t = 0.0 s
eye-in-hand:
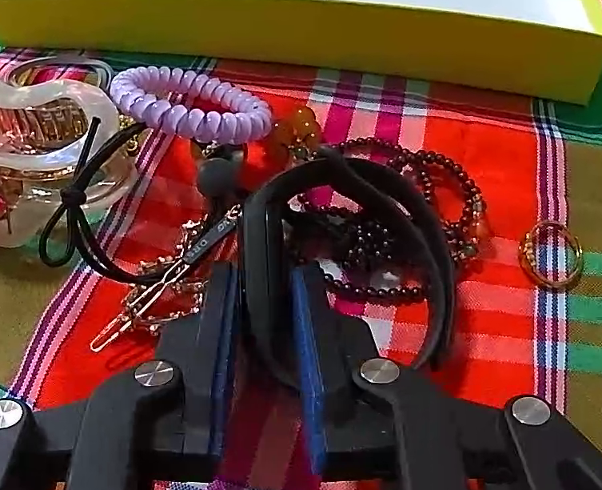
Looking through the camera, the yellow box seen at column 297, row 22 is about 0.16m away.
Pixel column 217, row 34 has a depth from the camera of 0.17m.
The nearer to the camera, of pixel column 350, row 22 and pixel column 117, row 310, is pixel column 117, row 310.
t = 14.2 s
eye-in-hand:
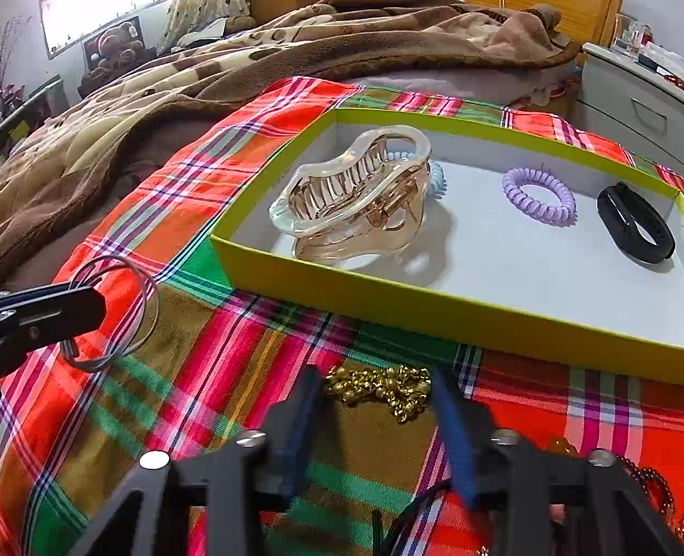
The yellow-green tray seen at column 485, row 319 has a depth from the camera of 0.11m.
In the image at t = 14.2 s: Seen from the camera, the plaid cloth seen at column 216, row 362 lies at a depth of 0.13m.
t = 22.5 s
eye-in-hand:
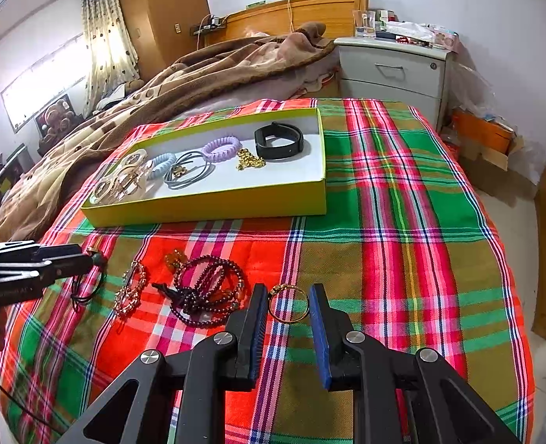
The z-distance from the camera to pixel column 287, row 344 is 0.13m.
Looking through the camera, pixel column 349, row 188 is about 0.20m away.
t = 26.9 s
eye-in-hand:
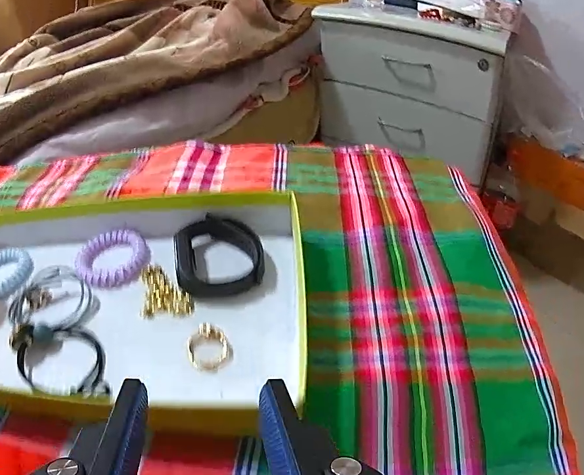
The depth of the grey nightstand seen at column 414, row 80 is 0.75m.
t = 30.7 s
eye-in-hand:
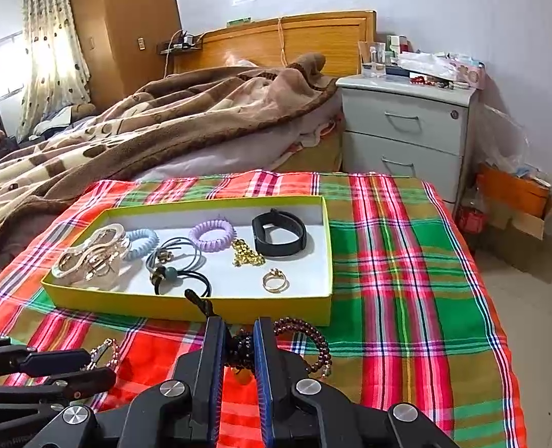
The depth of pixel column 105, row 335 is 0.23m.
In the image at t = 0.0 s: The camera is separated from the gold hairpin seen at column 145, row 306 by 0.13m.
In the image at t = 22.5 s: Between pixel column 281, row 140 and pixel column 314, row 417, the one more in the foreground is pixel column 314, row 417.
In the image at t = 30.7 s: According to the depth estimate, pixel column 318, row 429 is 0.06m from the camera.
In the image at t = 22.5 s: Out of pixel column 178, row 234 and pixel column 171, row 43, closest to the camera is pixel column 178, row 234.
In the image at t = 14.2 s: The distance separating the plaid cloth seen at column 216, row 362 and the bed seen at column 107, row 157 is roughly 0.40m.
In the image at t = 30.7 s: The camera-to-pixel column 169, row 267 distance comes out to 0.28m.
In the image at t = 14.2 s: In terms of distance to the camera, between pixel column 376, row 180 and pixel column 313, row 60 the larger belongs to pixel column 313, row 60.
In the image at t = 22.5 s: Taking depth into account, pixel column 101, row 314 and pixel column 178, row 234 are 0.10m apart.
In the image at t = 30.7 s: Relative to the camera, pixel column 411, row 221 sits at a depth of 0.34m.
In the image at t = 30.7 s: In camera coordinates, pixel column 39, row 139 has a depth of 1.76m.
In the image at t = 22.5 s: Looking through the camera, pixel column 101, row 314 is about 0.16m away.
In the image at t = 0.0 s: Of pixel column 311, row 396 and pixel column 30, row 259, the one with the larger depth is pixel column 30, row 259.
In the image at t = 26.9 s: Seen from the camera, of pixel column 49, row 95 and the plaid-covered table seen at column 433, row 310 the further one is pixel column 49, row 95.
